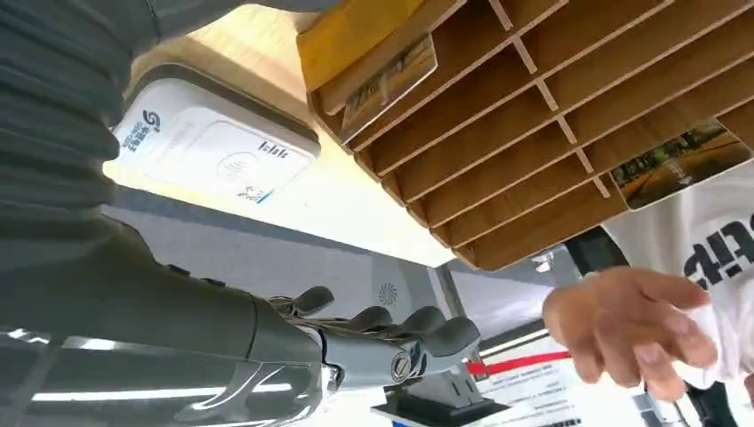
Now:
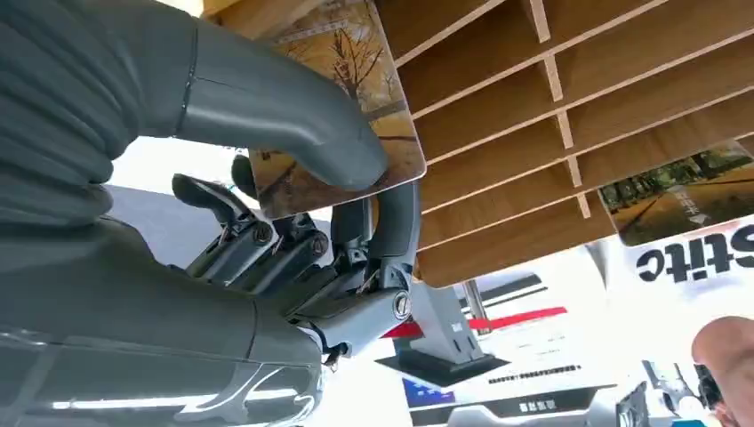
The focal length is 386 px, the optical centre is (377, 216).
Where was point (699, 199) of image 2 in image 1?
[686, 166]
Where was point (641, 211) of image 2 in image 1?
[642, 182]
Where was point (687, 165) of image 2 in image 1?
[677, 142]
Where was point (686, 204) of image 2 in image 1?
[677, 171]
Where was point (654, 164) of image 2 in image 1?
[650, 145]
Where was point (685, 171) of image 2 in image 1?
[675, 146]
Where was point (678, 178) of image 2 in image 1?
[670, 152]
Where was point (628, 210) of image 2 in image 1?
[632, 183]
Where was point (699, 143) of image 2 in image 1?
[683, 125]
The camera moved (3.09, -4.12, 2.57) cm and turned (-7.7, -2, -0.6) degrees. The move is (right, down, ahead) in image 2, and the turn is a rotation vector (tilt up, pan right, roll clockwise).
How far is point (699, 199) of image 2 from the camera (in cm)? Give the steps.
Same point in image 1: (686, 166)
Lens distortion: small
With the camera's turn undone = (686, 166) rotated by (7.7, 2, 0.6) degrees = (718, 113)
Disparity in y = 113 − 199 = -86 px
Pixels from centre = 113 − 216 = -103 px
Depth = (focal length × move down − pixels from centre × move ahead) / disparity = (386 × (-4.12) − (-103) × 2.57) / (-86) = (-1590.32 − (-264.71)) / (-86) = -1325.61 / (-86) = 15.4 cm
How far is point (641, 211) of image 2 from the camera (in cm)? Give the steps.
Same point in image 1: (642, 182)
Lens distortion: small
With the camera's turn undone = (642, 182) rotated by (7.7, 2, 0.6) degrees = (669, 130)
Disparity in y = 130 − 211 = -81 px
Pixels from centre = 130 − 216 = -86 px
Depth = (focal length × move down − pixels from centre × move ahead) / disparity = (386 × (-4.12) − (-86) × 2.57) / (-81) = (-1590.32 − (-221.02)) / (-81) = -1369.3 / (-81) = 16.9 cm
